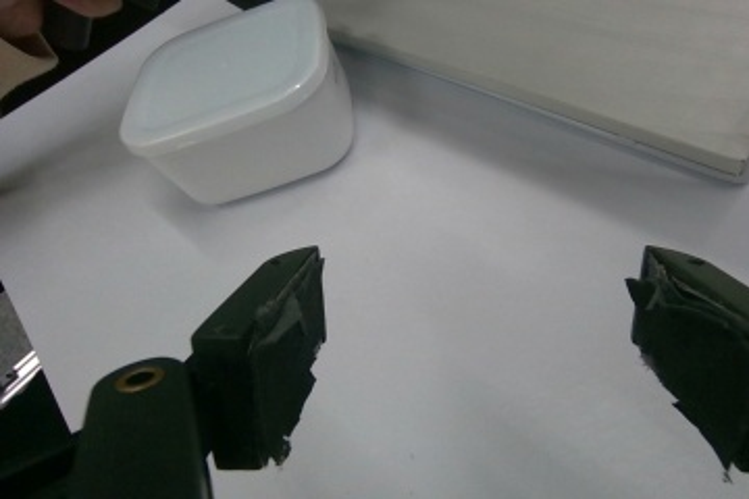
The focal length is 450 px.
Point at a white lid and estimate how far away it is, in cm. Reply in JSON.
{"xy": [234, 73], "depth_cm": 25.7}
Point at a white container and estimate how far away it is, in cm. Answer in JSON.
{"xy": [238, 119], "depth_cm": 23.6}
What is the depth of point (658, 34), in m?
0.262
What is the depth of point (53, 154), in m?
0.375
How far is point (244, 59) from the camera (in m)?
0.263
